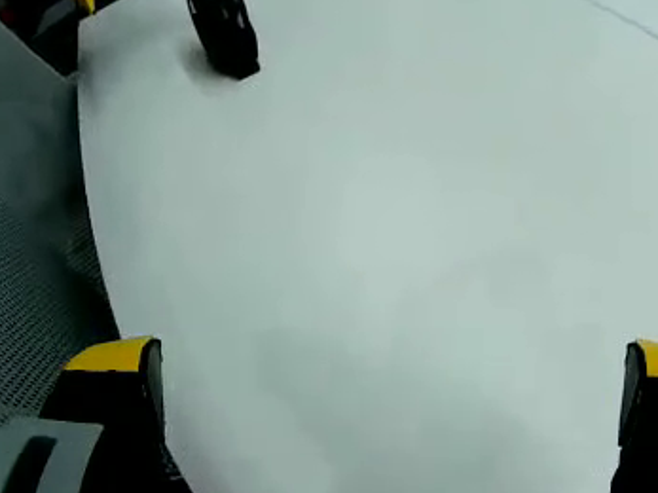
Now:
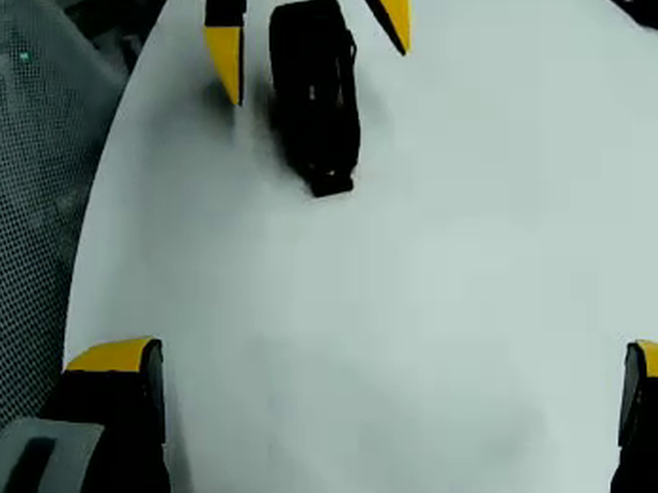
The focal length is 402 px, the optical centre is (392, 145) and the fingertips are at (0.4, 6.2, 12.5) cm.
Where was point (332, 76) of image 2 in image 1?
[233, 9]
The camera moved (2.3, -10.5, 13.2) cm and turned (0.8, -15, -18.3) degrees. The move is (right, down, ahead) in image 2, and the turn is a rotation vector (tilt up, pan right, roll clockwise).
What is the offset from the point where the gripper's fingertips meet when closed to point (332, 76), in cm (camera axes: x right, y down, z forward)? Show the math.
In image 1: (233, 9)
Lens distortion: too large to triangulate
Estimated depth: about 21.5 cm
Right of the camera = (x - centre x) * depth / focal length = (332 - 392) * 21.5 / 402 = -3.2 cm
Down from the camera = (y - centre y) * depth / focal length = (76 - 145) * 21.5 / 402 = -3.7 cm
From the fingertips = (right, down, depth) - fingertips = (-3.2, -3.7, 21.5) - (0.4, 6.2, 12.5) = (-3.6, -9.9, 9.0) cm
Would closing now pinch that exact spot? no
